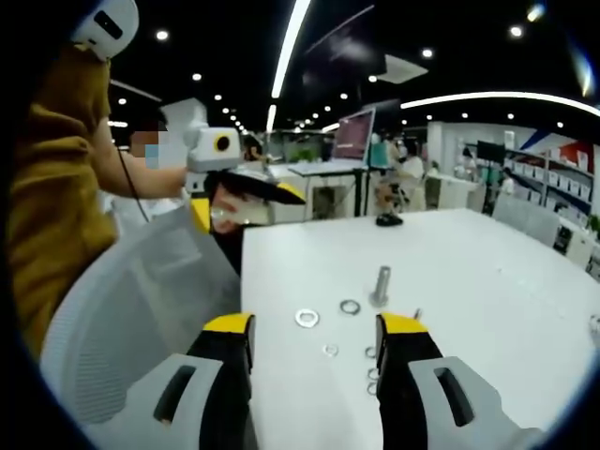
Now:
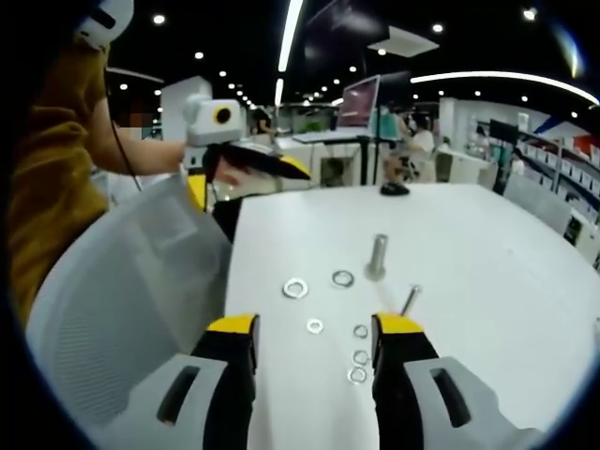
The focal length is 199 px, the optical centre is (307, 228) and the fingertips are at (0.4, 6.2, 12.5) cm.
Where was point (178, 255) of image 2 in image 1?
[184, 281]
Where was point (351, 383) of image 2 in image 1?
[369, 396]
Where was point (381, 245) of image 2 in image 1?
[384, 275]
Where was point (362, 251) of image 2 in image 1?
[365, 281]
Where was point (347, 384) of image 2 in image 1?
[364, 398]
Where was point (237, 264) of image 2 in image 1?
[248, 295]
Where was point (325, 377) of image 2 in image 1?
[344, 393]
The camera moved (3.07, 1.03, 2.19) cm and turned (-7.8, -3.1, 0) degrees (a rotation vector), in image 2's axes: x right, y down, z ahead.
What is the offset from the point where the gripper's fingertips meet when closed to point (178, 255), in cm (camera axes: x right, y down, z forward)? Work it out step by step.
In image 1: (184, 281)
Lens distortion: too large to triangulate
Depth: about 28.0 cm
Right of the camera: about -21.5 cm
Down from the camera: about 4.5 cm
Offset = (right, down, depth) - fingertips = (-21.5, 4.5, 28.0) - (0.4, 6.2, 12.5) = (-21.9, -1.7, 15.5) cm
Between the fingers? no
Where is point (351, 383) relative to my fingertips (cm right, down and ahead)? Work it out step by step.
In image 1: (369, 396)
Lens distortion: too large to triangulate
Depth: about 14.2 cm
Right of the camera: about 4.2 cm
Down from the camera: about 14.6 cm
Offset = (right, down, depth) - fingertips = (4.2, 14.6, 14.2) - (0.4, 6.2, 12.5) = (3.8, 8.4, 1.7) cm
Between the fingers? no
